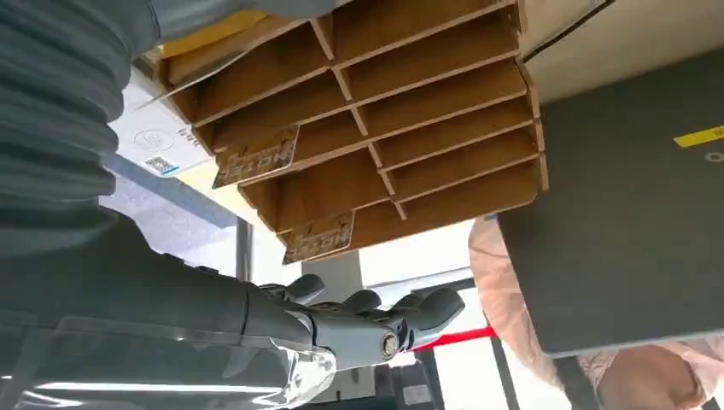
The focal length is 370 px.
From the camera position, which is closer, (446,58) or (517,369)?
(446,58)

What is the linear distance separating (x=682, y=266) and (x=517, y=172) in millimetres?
113

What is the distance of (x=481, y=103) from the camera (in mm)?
220

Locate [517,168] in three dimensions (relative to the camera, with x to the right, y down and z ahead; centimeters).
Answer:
(11.5, -2.9, 27.2)

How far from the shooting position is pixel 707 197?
248 mm

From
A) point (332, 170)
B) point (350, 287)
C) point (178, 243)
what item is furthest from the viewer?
point (178, 243)

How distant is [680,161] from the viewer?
0.893 ft

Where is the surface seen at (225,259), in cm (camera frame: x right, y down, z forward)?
(-92.4, 34.7, 249.2)

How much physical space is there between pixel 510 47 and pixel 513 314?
30.28 inches

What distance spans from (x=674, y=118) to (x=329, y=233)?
0.296 metres

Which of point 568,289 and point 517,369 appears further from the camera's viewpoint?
point 517,369

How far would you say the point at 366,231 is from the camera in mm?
296

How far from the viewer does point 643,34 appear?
0.309m

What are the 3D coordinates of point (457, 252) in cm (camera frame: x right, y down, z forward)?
(75.2, 35.3, 293.9)

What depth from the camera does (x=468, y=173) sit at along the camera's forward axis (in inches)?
10.07

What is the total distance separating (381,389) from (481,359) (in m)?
2.415

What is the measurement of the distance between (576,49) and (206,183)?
39.7cm

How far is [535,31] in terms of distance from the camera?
0.298 m

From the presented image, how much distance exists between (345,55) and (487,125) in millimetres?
100

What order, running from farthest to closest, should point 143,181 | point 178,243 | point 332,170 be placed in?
point 178,243, point 143,181, point 332,170

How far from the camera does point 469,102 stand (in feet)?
0.732

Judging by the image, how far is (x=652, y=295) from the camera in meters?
0.220

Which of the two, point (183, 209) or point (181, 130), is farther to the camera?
point (183, 209)
